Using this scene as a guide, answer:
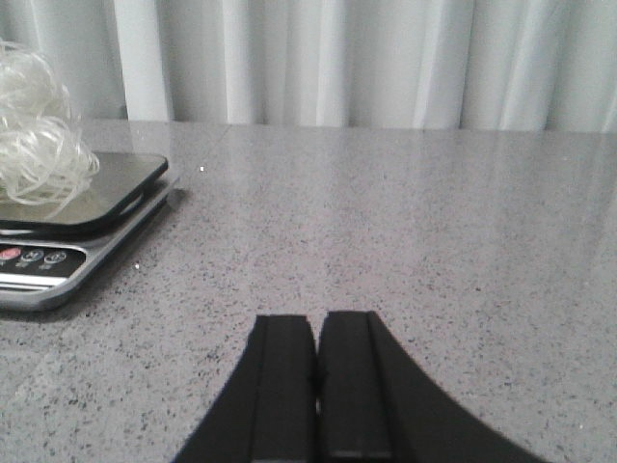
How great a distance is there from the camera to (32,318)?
0.896ft

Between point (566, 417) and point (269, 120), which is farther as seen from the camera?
point (269, 120)

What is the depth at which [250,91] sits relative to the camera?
0.688m

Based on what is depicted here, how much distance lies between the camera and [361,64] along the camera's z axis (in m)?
0.687

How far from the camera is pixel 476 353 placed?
0.253 metres

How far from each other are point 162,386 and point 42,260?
12.2cm

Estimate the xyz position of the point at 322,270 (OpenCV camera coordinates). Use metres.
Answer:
(0.012, 0.035, 0.327)

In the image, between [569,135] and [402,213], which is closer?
[402,213]

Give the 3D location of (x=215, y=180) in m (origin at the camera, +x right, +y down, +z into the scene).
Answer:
(-0.091, -0.040, 0.481)

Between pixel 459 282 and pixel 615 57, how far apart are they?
1.735 feet

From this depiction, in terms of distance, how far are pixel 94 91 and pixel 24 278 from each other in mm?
519

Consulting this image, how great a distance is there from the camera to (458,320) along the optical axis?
0.278 m

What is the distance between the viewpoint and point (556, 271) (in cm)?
33.0

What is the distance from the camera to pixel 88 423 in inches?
8.18

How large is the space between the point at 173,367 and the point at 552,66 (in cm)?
65.0

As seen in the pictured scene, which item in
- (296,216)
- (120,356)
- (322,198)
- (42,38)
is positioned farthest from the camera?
(42,38)

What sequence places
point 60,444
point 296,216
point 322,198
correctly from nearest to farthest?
point 60,444, point 296,216, point 322,198

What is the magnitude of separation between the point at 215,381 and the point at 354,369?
161mm

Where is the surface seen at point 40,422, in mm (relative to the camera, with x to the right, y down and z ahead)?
(-116, 88, 208)

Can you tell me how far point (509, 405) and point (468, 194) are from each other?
0.270m

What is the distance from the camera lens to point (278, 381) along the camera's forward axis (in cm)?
8.3

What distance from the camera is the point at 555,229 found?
393mm

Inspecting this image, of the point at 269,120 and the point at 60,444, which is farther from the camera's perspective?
the point at 269,120
